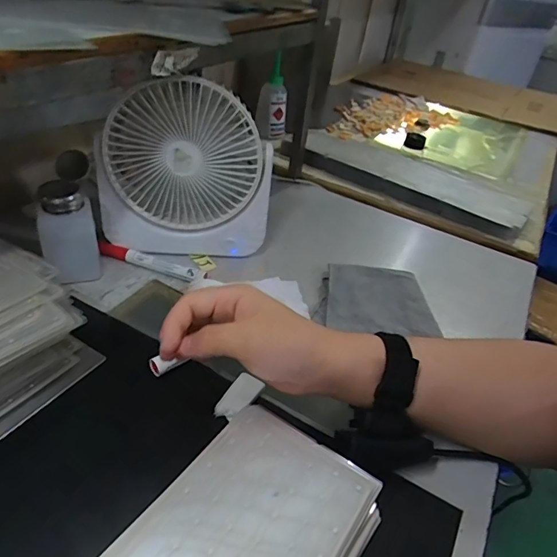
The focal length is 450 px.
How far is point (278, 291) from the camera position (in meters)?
0.509

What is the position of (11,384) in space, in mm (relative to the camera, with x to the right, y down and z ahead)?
(-211, 84, 356)

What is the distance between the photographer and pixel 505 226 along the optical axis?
68.2 centimetres

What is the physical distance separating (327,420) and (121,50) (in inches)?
13.19

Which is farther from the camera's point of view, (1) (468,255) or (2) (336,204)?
(2) (336,204)

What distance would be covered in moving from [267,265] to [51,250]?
0.242 metres

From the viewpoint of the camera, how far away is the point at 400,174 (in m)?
0.777

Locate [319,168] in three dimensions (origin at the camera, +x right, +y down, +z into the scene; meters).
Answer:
(0.075, -0.202, 0.822)

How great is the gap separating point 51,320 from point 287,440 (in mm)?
199

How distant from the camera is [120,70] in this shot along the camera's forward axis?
351 millimetres

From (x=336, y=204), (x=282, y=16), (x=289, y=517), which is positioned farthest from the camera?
(x=336, y=204)

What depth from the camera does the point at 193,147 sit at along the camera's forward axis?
474 mm

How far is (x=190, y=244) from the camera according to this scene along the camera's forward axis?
0.547 m

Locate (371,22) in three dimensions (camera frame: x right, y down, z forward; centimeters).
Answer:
(27.2, -75.0, 131.4)

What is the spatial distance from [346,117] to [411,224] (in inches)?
21.51

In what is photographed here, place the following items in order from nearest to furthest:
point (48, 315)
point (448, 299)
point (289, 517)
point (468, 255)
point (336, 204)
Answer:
point (289, 517) < point (48, 315) < point (448, 299) < point (468, 255) < point (336, 204)

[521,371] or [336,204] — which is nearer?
[521,371]

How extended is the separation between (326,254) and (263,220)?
0.099m

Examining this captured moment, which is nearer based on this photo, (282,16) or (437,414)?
(437,414)

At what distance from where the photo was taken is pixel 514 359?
0.363m

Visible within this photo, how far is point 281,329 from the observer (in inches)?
12.82

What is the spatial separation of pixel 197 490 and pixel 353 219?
45.9cm

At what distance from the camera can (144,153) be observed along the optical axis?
48.0 centimetres
